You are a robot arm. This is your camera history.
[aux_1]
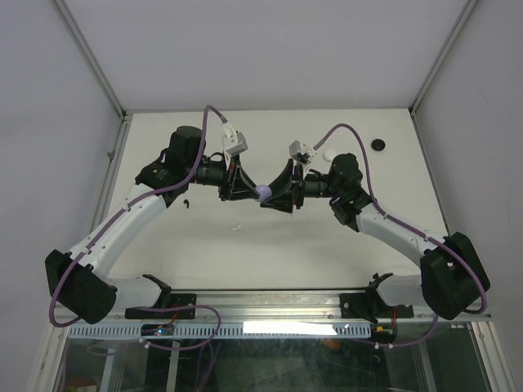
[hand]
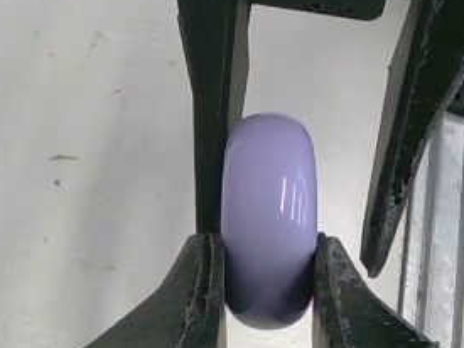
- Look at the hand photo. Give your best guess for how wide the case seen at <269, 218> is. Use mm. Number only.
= 19
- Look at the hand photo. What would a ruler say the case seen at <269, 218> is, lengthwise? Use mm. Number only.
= 47
